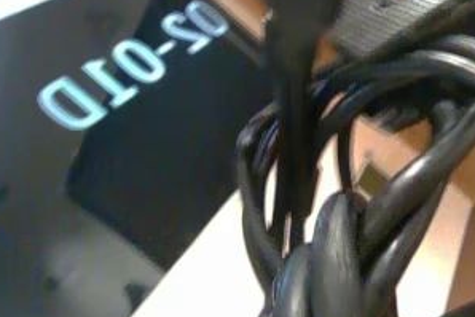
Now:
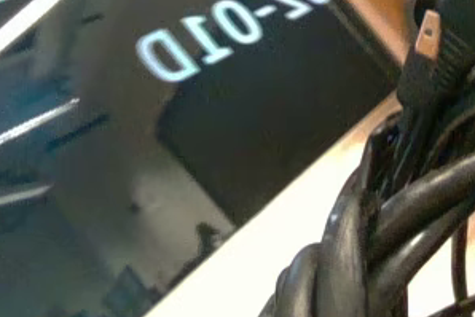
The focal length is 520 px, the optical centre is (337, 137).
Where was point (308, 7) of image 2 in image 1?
[207, 39]
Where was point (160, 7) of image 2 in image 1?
[55, 58]
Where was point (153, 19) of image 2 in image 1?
[50, 72]
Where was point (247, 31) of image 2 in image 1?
[151, 68]
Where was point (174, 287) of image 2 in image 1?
out of view
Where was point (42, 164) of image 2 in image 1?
out of view
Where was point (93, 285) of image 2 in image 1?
out of view
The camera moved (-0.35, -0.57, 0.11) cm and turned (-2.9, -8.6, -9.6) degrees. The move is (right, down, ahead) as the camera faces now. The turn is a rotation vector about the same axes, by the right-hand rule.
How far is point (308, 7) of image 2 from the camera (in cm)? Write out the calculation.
In image 1: (207, 39)
Lens distortion: small
Corrected for the turn = (207, 39) rotated by (2.9, 8.6, 9.6) degrees = (306, 0)
Shift in y = 0 - 7 = -7 px, too small to triangulate
Depth: about 96.8 cm
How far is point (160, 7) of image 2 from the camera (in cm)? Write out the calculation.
In image 1: (55, 58)
Lens distortion: small
Corrected for the turn = (55, 58) rotated by (2.9, 8.6, 9.6) degrees = (164, -1)
Shift in y = -1 - 7 = -8 px, too small to triangulate
Depth: about 78.8 cm
